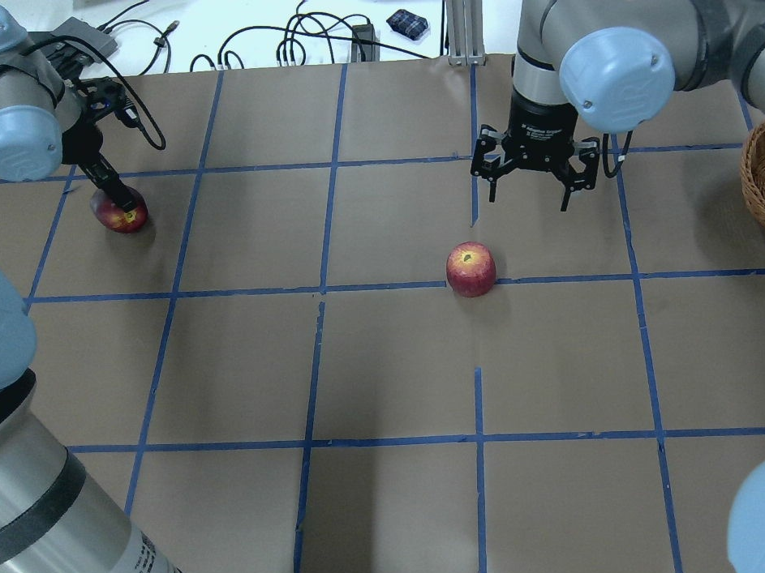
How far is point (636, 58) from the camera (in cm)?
40.2
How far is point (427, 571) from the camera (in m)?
0.718
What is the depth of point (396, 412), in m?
0.806
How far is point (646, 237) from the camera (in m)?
0.902
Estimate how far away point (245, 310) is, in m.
0.890
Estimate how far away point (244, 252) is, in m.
0.937
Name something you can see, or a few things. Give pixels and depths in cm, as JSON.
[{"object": "black cables on desk", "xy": [311, 38], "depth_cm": 122.9}, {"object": "dark blue checkered pouch", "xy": [410, 25], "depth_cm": 121.1}, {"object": "aluminium frame post", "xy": [464, 17], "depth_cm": 97.3}]
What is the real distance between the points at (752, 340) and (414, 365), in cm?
49.5
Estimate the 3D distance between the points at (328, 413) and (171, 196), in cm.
49.8
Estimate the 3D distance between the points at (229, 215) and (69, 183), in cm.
31.4
